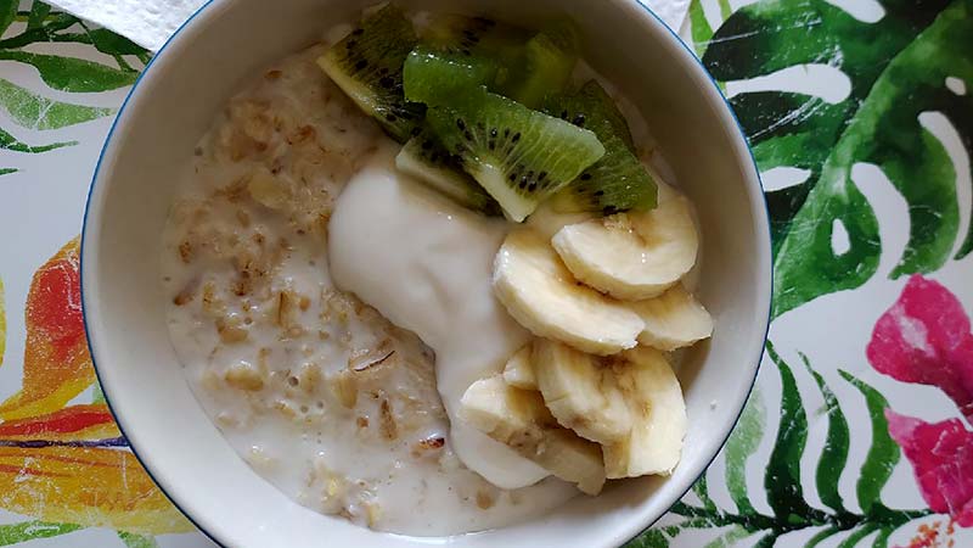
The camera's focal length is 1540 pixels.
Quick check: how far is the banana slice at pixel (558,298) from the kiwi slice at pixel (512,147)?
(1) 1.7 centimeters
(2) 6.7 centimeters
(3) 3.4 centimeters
3
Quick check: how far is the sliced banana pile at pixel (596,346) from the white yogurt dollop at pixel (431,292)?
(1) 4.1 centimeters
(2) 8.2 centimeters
1
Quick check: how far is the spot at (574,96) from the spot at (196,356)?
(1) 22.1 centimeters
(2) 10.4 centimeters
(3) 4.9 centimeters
2
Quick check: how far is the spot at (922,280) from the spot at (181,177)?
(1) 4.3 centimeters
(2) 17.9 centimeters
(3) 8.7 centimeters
2
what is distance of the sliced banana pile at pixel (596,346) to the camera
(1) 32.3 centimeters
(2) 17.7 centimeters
1
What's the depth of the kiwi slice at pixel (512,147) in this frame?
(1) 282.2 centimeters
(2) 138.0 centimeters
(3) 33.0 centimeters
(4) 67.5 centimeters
3
